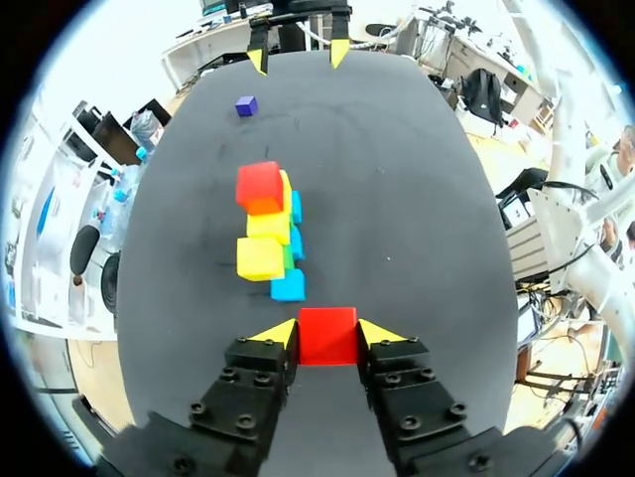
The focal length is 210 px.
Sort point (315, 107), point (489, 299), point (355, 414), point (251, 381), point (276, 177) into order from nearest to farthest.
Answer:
point (251, 381) → point (276, 177) → point (355, 414) → point (489, 299) → point (315, 107)

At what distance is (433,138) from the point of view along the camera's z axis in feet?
1.015

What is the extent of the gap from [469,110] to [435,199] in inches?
63.06

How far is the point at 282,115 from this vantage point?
325 mm

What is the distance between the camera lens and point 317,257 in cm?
24.6

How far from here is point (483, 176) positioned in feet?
0.942

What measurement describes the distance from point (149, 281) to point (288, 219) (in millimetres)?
262

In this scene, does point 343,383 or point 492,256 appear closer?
point 343,383

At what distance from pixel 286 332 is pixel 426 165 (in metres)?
0.312

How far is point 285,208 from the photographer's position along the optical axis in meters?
0.175

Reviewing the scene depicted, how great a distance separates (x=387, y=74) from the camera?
0.386 meters

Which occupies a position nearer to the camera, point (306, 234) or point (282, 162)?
point (306, 234)

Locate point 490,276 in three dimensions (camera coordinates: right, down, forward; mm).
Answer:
(238, 49, 232)

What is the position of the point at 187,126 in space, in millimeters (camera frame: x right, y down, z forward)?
(-313, -261, 336)

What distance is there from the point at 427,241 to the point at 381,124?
0.719 feet

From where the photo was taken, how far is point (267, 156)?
29.4 centimetres

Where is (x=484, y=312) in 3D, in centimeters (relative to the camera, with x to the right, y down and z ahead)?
(21.9, 9.6, 21.7)

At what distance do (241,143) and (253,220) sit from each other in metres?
0.223

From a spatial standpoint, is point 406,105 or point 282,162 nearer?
point 282,162

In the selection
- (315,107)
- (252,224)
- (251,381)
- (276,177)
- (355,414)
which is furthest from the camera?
(315,107)

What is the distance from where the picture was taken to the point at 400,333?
0.217 meters

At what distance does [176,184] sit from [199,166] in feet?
0.179

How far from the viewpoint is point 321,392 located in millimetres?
197
